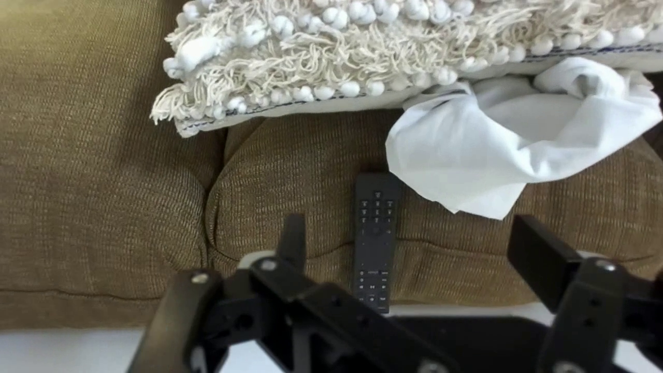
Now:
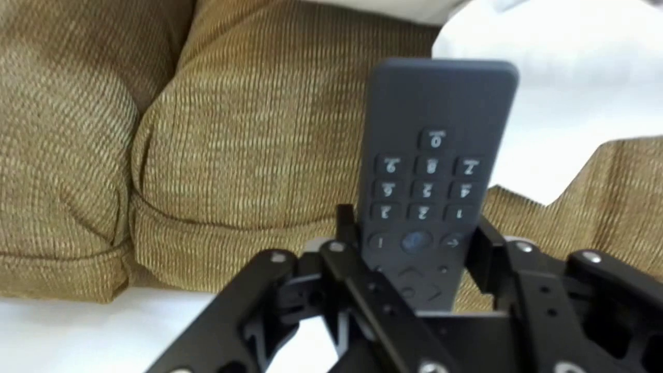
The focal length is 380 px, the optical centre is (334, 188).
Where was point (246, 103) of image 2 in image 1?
[277, 180]
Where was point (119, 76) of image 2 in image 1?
[189, 169]
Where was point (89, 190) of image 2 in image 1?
[183, 251]
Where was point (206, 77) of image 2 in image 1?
[248, 167]
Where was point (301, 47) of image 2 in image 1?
[308, 135]
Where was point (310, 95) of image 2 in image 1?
[318, 168]
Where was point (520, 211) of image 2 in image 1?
[483, 225]
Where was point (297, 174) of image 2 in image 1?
[319, 221]
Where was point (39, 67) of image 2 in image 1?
[142, 177]
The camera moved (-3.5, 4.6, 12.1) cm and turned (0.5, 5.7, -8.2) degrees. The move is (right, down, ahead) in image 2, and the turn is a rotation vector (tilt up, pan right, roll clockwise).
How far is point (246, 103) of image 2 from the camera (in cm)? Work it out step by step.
In image 1: (277, 180)
Lens distortion: small
Corrected for the turn = (277, 180) rotated by (-0.5, -5.7, 8.2) degrees = (239, 172)
Parallax in y = 172 - 103 = 69 px
Pixels from centre = 172 - 188 = -16 px
Depth = (focal length * move down - pixels from centre * move ahead) / parallax = (380 * 4.6 - (-16) * 12.1) / 69 = (1748 - (-193.6)) / 69 = 1941.6 / 69 = 28.1 cm
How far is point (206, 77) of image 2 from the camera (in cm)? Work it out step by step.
In image 1: (248, 167)
Lens distortion: small
Corrected for the turn = (248, 167) rotated by (-0.5, -5.7, 8.2) degrees = (211, 155)
Parallax in y = 155 - 77 = 78 px
Pixels from centre = 155 - 188 = -33 px
Depth = (focal length * move down - pixels from centre * move ahead) / parallax = (380 * 4.6 - (-33) * 12.1) / 78 = (1748 - (-399.3)) / 78 = 2147.3 / 78 = 27.5 cm
